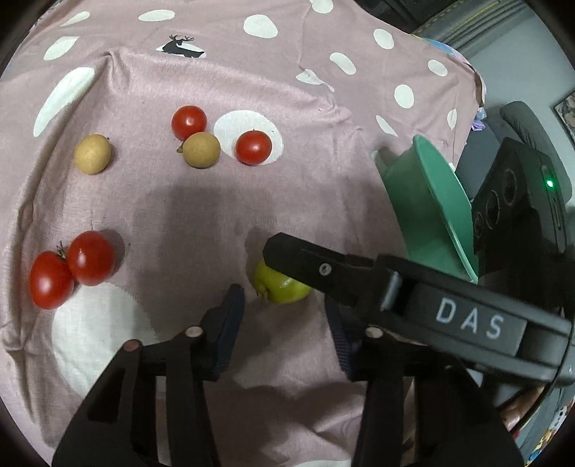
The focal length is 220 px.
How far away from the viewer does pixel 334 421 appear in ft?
0.279

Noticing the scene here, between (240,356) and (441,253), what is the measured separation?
19.0 cm

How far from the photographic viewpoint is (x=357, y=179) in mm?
206

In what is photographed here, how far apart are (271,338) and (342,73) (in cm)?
47.3

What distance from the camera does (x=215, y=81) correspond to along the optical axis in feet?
0.524

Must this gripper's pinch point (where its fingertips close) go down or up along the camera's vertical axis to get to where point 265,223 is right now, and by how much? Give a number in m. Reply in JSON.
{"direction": "up", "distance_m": 0.043}

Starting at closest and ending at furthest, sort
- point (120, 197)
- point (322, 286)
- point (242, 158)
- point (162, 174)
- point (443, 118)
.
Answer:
point (322, 286) < point (120, 197) < point (162, 174) < point (242, 158) < point (443, 118)

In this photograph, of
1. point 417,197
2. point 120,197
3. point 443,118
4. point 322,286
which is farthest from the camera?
point 443,118

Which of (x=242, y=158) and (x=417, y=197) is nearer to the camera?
(x=242, y=158)

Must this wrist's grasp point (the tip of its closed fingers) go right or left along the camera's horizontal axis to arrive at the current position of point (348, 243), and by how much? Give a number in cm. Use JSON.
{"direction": "right", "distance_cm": 5.2}

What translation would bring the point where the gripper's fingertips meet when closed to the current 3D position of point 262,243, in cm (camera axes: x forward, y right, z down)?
(1.6, -1.7, -3.0)

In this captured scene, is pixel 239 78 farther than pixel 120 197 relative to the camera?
Yes

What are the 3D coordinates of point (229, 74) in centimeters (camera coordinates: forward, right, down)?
(16.1, -5.5, -15.0)

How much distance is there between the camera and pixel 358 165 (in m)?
0.210

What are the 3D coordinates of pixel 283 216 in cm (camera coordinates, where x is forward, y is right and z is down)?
(16.4, -0.4, -1.4)

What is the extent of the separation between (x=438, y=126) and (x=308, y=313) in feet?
2.099

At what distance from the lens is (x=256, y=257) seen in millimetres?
140

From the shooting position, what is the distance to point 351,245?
183mm

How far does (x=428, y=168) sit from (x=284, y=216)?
26.2cm

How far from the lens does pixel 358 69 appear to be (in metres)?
0.381

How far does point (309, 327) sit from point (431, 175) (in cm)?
30.1

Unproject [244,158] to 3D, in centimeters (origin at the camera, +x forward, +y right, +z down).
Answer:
(15.5, -3.3, -5.7)

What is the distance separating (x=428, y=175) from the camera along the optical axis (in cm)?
16.7

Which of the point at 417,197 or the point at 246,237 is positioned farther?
the point at 417,197

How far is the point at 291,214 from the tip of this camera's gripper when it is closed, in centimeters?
6.4

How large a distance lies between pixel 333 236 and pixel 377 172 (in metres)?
0.089

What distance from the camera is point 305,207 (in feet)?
0.586
